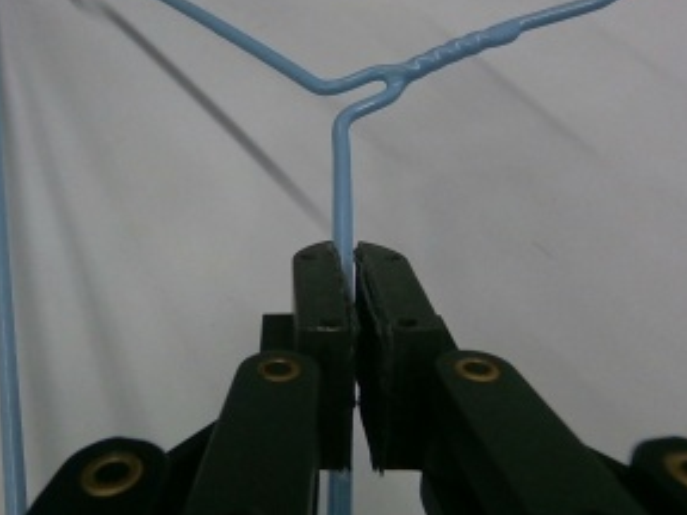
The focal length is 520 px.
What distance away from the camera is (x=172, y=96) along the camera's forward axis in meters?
0.187

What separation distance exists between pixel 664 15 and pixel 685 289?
128mm

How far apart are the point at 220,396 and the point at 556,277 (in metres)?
0.110

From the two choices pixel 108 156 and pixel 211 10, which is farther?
pixel 211 10

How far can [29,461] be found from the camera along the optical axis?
13.0 centimetres

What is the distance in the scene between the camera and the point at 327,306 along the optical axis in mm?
79

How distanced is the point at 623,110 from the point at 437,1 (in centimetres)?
8.6

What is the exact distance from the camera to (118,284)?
0.153 metres

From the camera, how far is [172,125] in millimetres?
181

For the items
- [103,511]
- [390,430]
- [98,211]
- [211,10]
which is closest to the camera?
[103,511]

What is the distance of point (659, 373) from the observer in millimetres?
158

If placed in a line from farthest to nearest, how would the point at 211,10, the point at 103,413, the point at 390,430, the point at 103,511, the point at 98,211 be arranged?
the point at 211,10, the point at 98,211, the point at 103,413, the point at 390,430, the point at 103,511

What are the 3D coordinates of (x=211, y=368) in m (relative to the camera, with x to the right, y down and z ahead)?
(-0.038, 0.032, 0.145)

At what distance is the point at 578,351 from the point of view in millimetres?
159

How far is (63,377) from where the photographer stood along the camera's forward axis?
0.140m

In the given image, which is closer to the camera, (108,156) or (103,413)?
(103,413)

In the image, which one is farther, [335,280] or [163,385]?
[163,385]

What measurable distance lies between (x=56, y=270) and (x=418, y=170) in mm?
123

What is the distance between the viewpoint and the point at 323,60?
0.659 feet

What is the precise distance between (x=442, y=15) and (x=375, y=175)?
87 mm

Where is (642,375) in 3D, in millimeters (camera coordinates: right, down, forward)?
(86, 34, 158)

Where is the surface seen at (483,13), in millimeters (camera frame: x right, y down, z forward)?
(58, -102, 220)

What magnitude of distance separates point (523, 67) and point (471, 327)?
11.2cm
